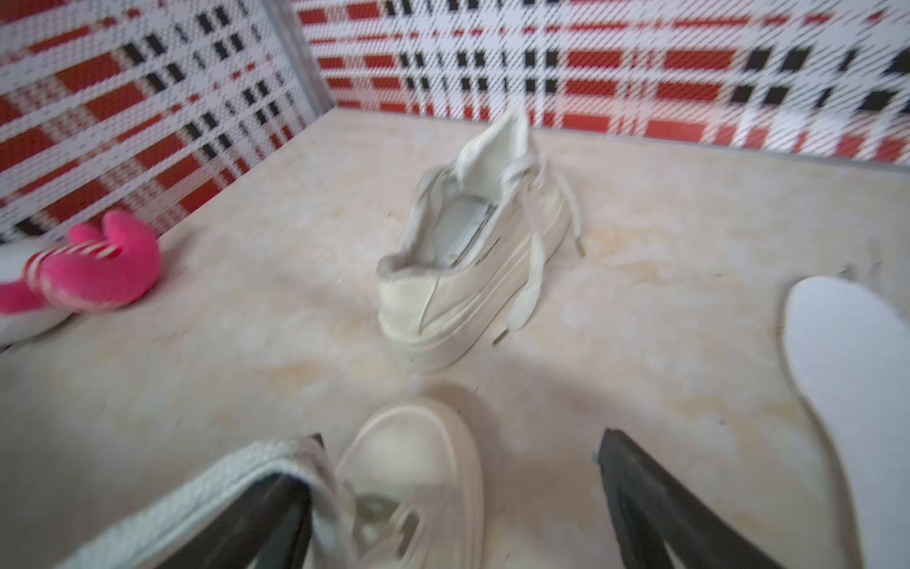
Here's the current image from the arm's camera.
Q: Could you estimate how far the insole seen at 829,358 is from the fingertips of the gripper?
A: It's 269 mm.
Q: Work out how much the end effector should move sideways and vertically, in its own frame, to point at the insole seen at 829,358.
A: Move 243 mm to the right and 49 mm down.
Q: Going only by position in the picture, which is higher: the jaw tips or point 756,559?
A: The jaw tips are higher in the picture.
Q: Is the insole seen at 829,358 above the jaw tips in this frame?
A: Yes.
